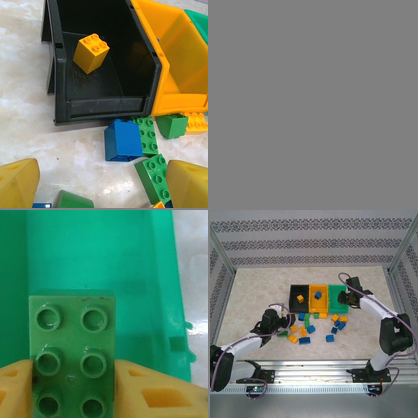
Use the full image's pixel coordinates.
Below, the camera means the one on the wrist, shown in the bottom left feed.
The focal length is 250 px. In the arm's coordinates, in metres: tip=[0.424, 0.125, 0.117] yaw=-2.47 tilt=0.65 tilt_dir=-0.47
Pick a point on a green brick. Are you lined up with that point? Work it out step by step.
Green brick: pixel (73, 315)
Going straight down, the gripper lands at: (72, 373)
Error right in the image ~ 0.003 m
Error up in the image ~ 0.022 m
Image right, in the arm's axes = (cos(yaw), sin(yaw)) = (cos(-2.47), sin(-2.47)) = (-0.783, -0.622)
Image up, in the arm's axes = (-sin(yaw), cos(yaw)) = (0.622, -0.783)
Move = error right * image right + error up * image up = 0.003 * (-0.783, -0.622) + 0.022 * (0.622, -0.783) = (0.011, -0.019) m
New position = tip + move = (0.424, 0.125) + (0.011, -0.019) = (0.435, 0.106) m
Distance to move = sqrt(0.011**2 + (-0.019)**2) = 0.022 m
Lined up (within 0.02 m)? 0.022 >= 0.02, so no
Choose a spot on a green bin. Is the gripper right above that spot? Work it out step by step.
Green bin: pixel (84, 232)
Going straight down, the gripper lands at: (72, 373)
Error right in the image ~ -0.021 m, after correcting for the viewing angle (in raw pixels, the point is right of the landing spot)
Error up in the image ~ 0.088 m
Image right, in the arm's axes = (cos(yaw), sin(yaw)) = (cos(-2.47), sin(-2.47)) = (-0.783, -0.622)
Image up, in the arm's axes = (-sin(yaw), cos(yaw)) = (0.622, -0.783)
Move = error right * image right + error up * image up = -0.021 * (-0.783, -0.622) + 0.088 * (0.622, -0.783) = (0.071, -0.056) m
New position = tip + move = (0.424, 0.125) + (0.071, -0.056) = (0.495, 0.069) m
Distance to move = sqrt(0.071**2 + (-0.056)**2) = 0.090 m
Lined up (within 0.02 m)? 0.090 >= 0.02, so no
